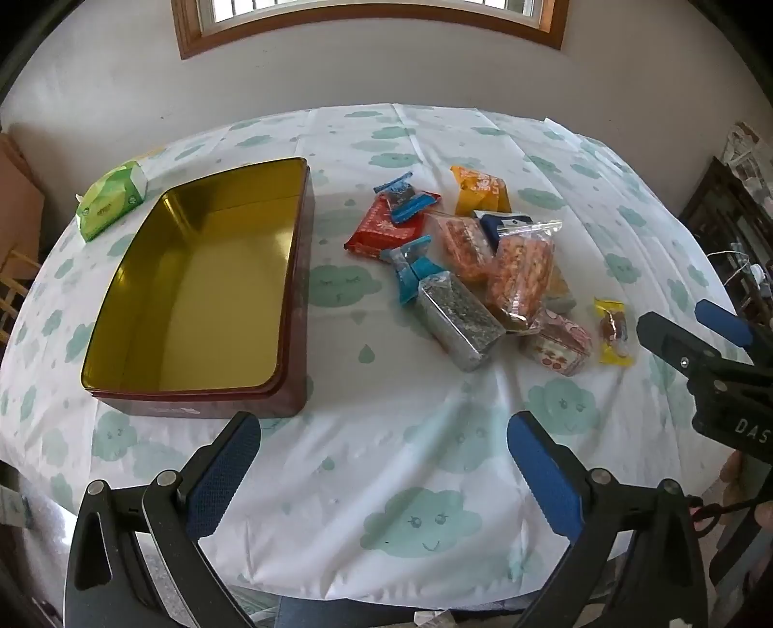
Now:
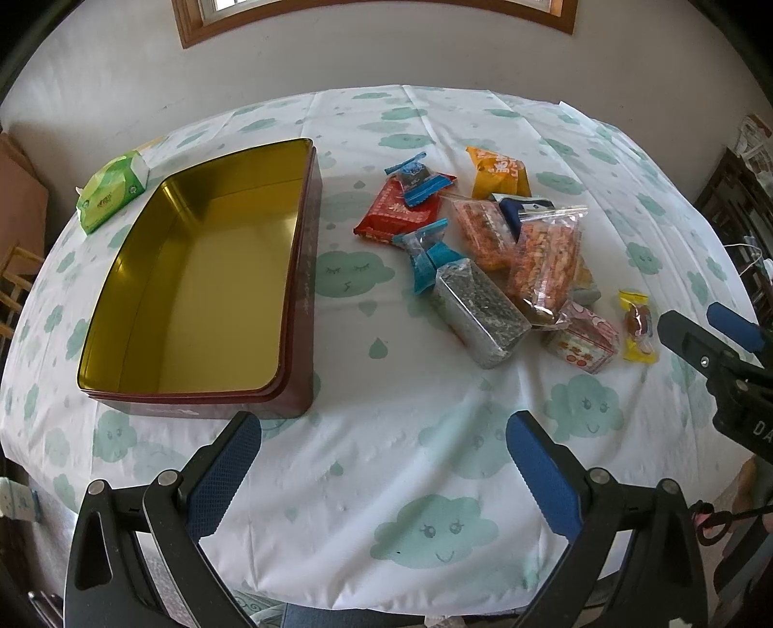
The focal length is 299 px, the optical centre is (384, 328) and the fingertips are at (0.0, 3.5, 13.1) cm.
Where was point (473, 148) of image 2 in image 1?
[458, 167]
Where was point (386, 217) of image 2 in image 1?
[374, 233]
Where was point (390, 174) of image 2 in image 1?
[378, 193]
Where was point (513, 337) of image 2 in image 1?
[488, 341]
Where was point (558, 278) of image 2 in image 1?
[532, 287]
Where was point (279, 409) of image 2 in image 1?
[276, 408]
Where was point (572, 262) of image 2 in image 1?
[545, 273]
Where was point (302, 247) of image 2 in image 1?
[298, 260]
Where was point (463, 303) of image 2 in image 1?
[443, 311]
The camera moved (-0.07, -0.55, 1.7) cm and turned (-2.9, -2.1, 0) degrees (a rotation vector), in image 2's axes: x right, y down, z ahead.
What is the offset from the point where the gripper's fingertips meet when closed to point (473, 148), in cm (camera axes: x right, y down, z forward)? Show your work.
In image 1: (458, 167)
Lens distortion: too large to triangulate
Depth by eye ~ 24.9 cm
Right of the camera ~ 8.9 cm
Down from the camera ~ -18.0 cm
Offset = (right, down, depth) - fingertips = (8.9, -18.0, 24.9) - (0.0, 3.5, 13.1) = (8.9, -21.5, 11.8) cm
Is that point where the fingertips would close? no
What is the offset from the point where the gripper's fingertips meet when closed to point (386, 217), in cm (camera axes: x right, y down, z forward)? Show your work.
In image 1: (374, 233)
Lens distortion: small
Corrected for the turn = (374, 233) rotated by (2.9, 2.1, 0) degrees = (385, 216)
Disparity in x = 385 - 386 = -1 px, too small to triangulate
Depth by eye ~ 22.5 cm
Right of the camera ~ 0.1 cm
Down from the camera ~ -8.7 cm
Offset = (right, down, depth) - fingertips = (0.1, -8.7, 22.5) - (0.0, 3.5, 13.1) = (0.1, -12.2, 9.4) cm
Is that point where the fingertips would close? no
